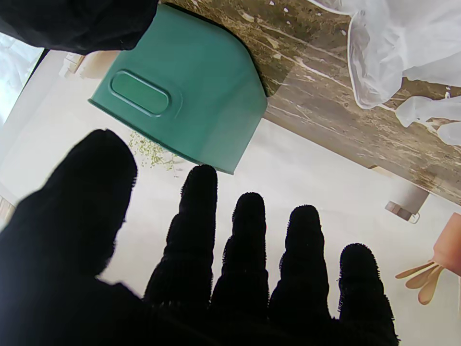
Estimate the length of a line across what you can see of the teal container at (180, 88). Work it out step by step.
True size ≈ 14.2 cm
Edge pixels: (157, 143), (222, 29)
Size in the image = √((222 - 157)² + (143 - 29)²) = 131 px
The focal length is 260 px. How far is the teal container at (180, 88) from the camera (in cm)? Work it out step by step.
Distance from the camera = focal length · true size / size in the image = 260 · 14.2 / 131 = 28.2 cm
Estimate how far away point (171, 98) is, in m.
0.279
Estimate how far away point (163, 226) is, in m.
0.726
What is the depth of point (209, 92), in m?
0.288
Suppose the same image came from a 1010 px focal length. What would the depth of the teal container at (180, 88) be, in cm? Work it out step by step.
Distance from the camera = focal length · true size / size in the image = 1010 · 14.2 / 131 = 109.5 cm
